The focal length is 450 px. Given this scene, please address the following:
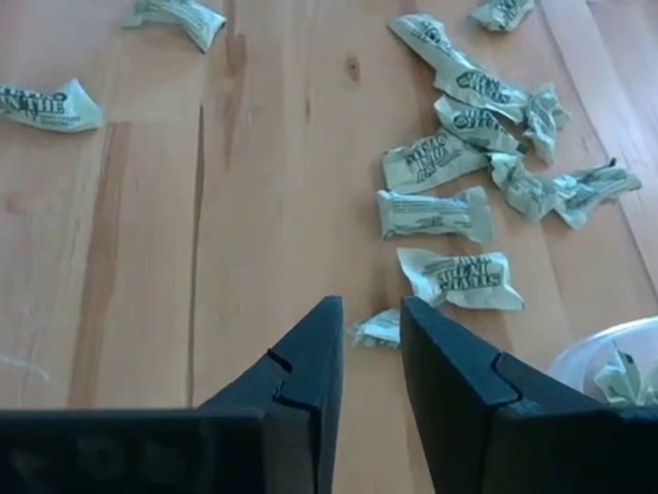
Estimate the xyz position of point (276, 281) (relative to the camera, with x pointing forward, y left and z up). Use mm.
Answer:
(199, 23, -15)

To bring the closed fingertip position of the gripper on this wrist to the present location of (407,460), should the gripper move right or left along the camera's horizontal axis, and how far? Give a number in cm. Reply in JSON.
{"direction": "right", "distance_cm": 1.9}

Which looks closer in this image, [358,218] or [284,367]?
[284,367]

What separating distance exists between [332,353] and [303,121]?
18.1cm

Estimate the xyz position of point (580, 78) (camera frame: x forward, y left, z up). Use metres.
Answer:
(0.280, -0.161, 0.108)

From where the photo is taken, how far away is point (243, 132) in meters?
0.228

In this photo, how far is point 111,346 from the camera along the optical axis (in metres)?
0.179

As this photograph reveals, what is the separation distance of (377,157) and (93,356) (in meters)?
0.159

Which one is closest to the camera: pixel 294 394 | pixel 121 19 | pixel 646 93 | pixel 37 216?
pixel 294 394

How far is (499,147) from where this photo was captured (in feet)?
0.768

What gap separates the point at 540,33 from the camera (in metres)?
0.292

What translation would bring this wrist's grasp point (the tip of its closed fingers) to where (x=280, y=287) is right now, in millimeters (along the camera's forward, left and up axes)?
(90, 34, 0)

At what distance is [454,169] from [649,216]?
0.382ft

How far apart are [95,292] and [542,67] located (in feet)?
0.930

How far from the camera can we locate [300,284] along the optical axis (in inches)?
7.88

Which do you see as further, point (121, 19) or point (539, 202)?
point (121, 19)

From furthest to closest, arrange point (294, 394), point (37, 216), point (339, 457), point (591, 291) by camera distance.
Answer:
point (591, 291) → point (37, 216) → point (339, 457) → point (294, 394)

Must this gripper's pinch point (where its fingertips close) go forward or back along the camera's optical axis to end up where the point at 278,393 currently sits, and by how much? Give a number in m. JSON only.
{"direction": "back", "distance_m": 0.047}

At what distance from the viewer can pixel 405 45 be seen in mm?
269

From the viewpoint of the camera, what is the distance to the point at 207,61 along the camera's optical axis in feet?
0.796

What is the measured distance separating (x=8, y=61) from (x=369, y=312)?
218 mm

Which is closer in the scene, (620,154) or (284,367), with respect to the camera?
(284,367)

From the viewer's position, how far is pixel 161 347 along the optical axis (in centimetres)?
18.2

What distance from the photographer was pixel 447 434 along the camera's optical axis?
3.05 inches

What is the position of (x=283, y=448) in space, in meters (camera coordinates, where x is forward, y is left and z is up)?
(0.037, 0.004, -0.016)

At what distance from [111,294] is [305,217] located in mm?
90

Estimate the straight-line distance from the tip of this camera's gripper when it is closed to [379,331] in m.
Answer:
0.078
